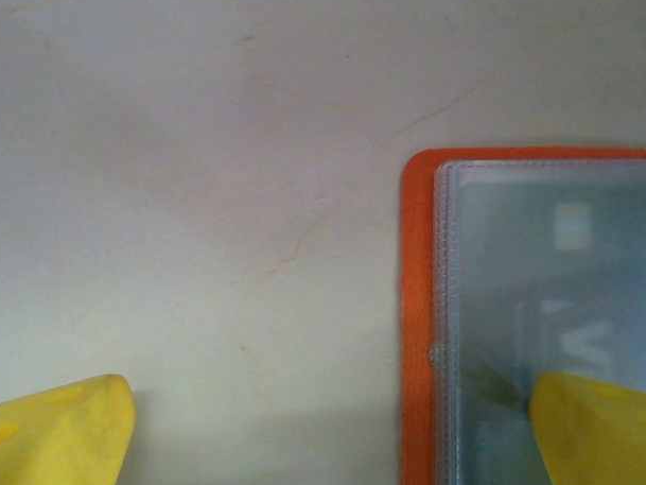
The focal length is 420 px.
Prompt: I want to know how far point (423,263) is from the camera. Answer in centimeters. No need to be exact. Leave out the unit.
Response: 10

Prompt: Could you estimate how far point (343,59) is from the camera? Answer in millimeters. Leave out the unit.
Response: 107

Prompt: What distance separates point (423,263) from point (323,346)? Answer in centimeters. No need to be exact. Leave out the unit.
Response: 3

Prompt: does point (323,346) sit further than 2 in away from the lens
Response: yes

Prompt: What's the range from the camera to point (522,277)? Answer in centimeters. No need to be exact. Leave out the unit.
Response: 10

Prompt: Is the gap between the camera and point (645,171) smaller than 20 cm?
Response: yes

